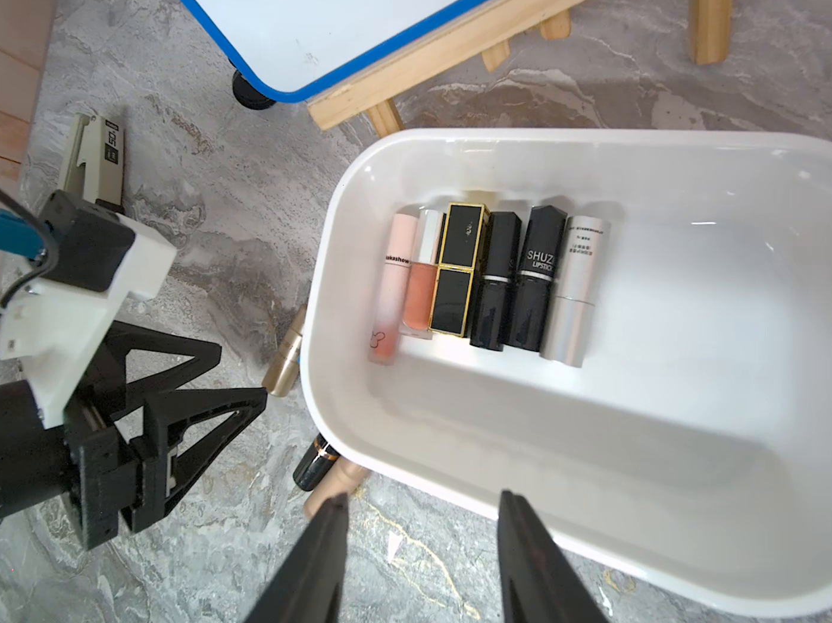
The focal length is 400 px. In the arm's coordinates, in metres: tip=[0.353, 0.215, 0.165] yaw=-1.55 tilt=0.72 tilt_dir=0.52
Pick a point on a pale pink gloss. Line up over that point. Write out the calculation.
Pale pink gloss: at (396, 264)
Where the gripper would land: (537, 427)
Gap right in the image ≈ -0.082 m
Gap up in the image ≈ 0.093 m
Image right, in the arm's axes = (cos(yaw), sin(yaw)) = (cos(-1.55), sin(-1.55)) = (0.021, -1.000)
Image up, in the arm's axes = (-sin(yaw), cos(yaw)) = (1.000, 0.021)
Move = gap right * image right + gap up * image up = -0.082 * (0.021, -1.000) + 0.093 * (1.000, 0.021) = (0.091, 0.084) m
Goal = tip + move = (0.353, 0.215) + (0.091, 0.084) = (0.444, 0.299) m
Length of the move = sqrt(0.091^2 + 0.084^2) = 0.124 m
Already lined up (within 0.02 m)? 0.124 >= 0.02, so no
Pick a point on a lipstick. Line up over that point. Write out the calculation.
Lipstick: at (571, 311)
Where the gripper would land: (537, 427)
Gap right in the image ≈ 0.023 m
Gap up in the image ≈ 0.060 m
Image right, in the arm's axes = (cos(yaw), sin(yaw)) = (cos(-1.55), sin(-1.55)) = (0.021, -1.000)
Image up, in the arm's axes = (-sin(yaw), cos(yaw)) = (1.000, 0.021)
Move = gap right * image right + gap up * image up = 0.023 * (0.021, -1.000) + 0.060 * (1.000, 0.021) = (0.060, -0.022) m
Goal = tip + move = (0.353, 0.215) + (0.060, -0.022) = (0.413, 0.193) m
Length of the move = sqrt(0.060^2 + (-0.022)^2) = 0.064 m
Already lined up (within 0.02 m)? 0.064 >= 0.02, so no
